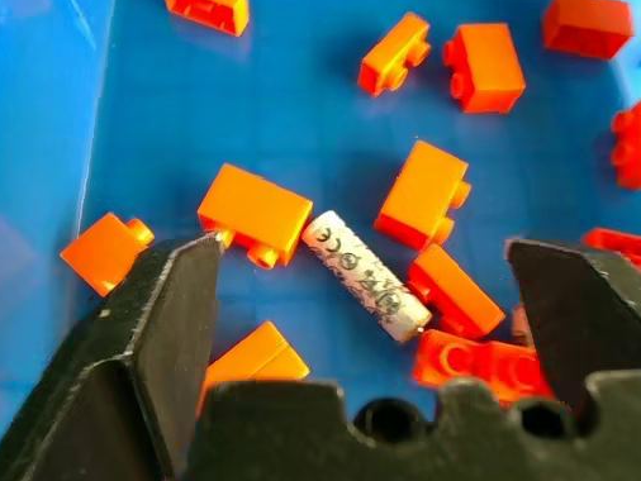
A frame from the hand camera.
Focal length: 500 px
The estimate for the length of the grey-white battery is 47 mm.
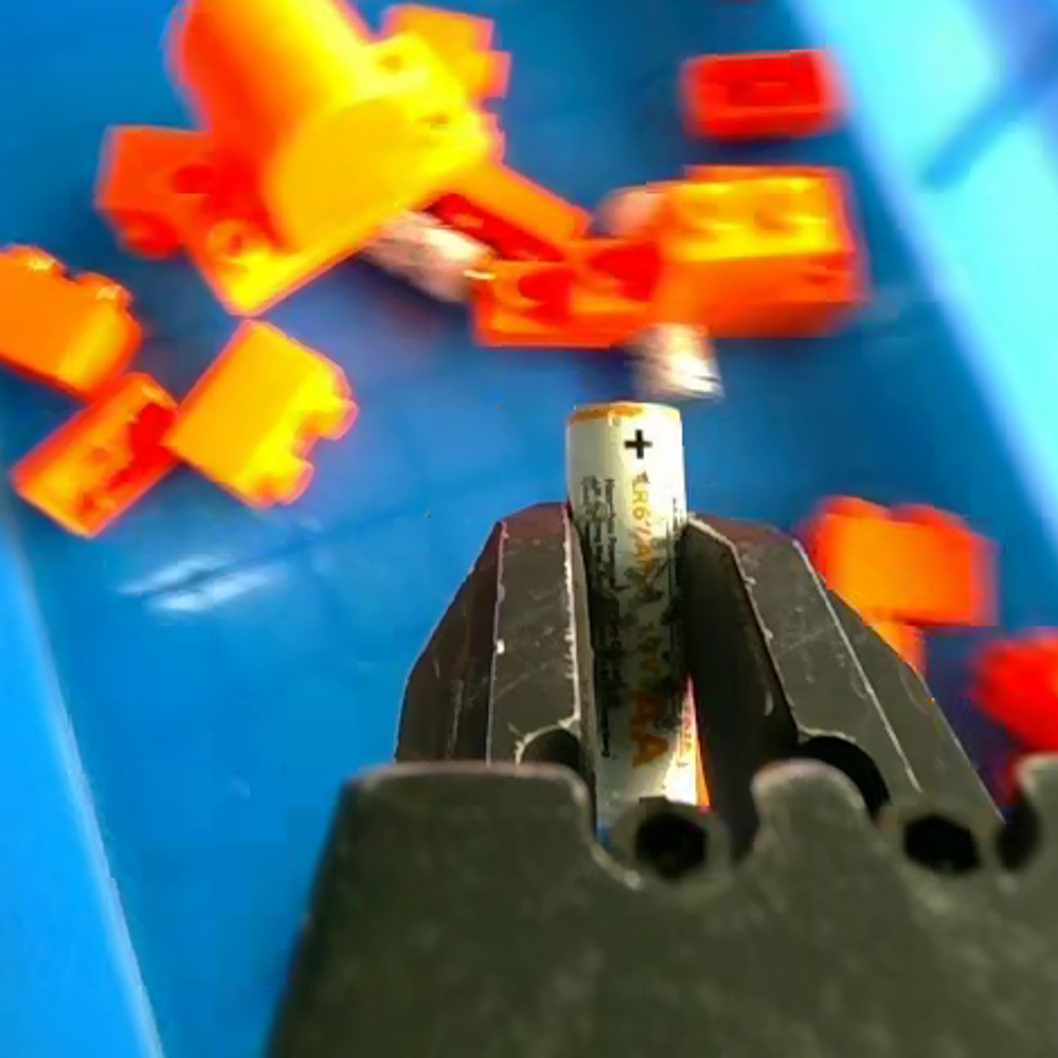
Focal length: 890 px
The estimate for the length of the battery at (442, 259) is 21 mm.
